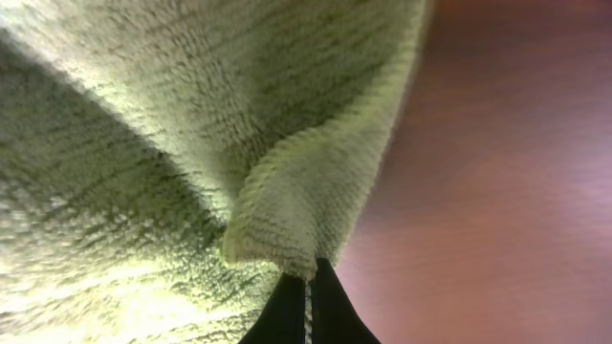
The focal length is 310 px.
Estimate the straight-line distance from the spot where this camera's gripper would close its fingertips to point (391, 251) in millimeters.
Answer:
36

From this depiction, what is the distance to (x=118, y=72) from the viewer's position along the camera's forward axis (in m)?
0.077

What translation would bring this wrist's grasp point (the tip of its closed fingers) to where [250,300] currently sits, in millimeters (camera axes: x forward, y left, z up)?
(12, 18, -10)

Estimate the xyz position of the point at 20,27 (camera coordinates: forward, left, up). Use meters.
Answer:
(0.073, 0.067, 0.034)

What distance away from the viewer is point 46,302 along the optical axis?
101 millimetres

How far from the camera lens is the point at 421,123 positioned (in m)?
0.090

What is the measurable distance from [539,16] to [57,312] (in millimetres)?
170

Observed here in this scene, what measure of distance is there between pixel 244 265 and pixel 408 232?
5.7 cm

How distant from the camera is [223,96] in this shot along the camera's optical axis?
0.269 feet

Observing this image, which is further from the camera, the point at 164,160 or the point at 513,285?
the point at 513,285

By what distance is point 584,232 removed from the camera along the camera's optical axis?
0.109 m

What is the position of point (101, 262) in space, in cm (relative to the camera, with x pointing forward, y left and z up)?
(9.6, 6.3, -2.9)

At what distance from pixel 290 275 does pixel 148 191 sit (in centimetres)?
4.8

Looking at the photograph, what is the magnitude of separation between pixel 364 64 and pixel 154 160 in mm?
64

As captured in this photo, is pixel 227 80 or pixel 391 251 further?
pixel 391 251

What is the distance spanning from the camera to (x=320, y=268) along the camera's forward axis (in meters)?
0.083

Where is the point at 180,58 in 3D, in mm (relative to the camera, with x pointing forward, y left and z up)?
(77, 31, 28)

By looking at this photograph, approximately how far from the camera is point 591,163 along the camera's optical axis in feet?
0.321

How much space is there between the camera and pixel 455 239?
10.9cm

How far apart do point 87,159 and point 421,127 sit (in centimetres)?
9.5

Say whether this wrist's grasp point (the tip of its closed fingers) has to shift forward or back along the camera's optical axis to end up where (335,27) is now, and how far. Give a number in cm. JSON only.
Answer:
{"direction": "back", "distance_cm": 1.9}

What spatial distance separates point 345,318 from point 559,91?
0.087 m

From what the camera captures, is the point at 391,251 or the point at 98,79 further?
the point at 391,251

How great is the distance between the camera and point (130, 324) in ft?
0.362

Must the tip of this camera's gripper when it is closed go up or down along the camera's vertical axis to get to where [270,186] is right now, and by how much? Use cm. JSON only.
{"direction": "up", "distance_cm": 3.0}
